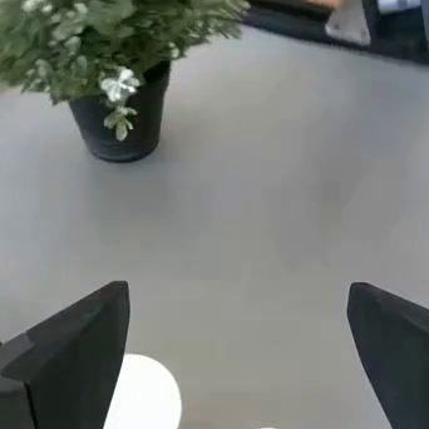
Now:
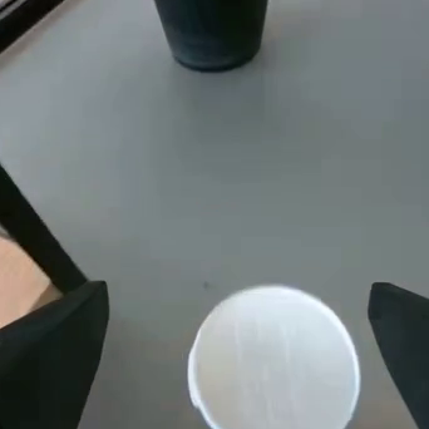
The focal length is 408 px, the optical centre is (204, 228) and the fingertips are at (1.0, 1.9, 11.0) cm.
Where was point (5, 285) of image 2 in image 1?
out of view
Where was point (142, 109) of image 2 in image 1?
[57, 193]
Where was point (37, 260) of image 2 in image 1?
out of view
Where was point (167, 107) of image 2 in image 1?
[79, 192]
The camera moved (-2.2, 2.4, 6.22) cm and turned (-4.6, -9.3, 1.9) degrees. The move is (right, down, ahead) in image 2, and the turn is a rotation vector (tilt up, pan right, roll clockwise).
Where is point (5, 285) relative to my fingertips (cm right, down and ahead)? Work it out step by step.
Match in image 1: out of view, so can't triangulate
Depth by eye ≈ 15.2 cm
Right of the camera = (x − centre x) × depth ÷ focal length = (5 − 204) × 15.2 ÷ 408 = -7.4 cm
Down from the camera = (y − centre y) × depth ÷ focal length = (285 − 228) × 15.2 ÷ 408 = 2.1 cm
From the fingertips = (right, down, depth) − fingertips = (-7.4, 2.1, 15.2) − (1.0, 1.9, 11.0) = (-8.4, 0.2, 4.2) cm
If I closed now, would that point be between the fingertips? no
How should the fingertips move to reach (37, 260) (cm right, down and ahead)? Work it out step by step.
Match in image 1: out of view, so can't triangulate
Depth by eye ≈ 13.4 cm
Right of the camera = (x − centre x) × depth ÷ focal length = (37 − 204) × 13.4 ÷ 408 = -5.5 cm
Down from the camera = (y − centre y) × depth ÷ focal length = (260 − 228) × 13.4 ÷ 408 = 1.1 cm
From the fingertips = (right, down, depth) − fingertips = (-5.5, 1.1, 13.4) − (1.0, 1.9, 11.0) = (-6.5, -0.8, 2.4) cm
If I closed now, would that point be between the fingertips? no
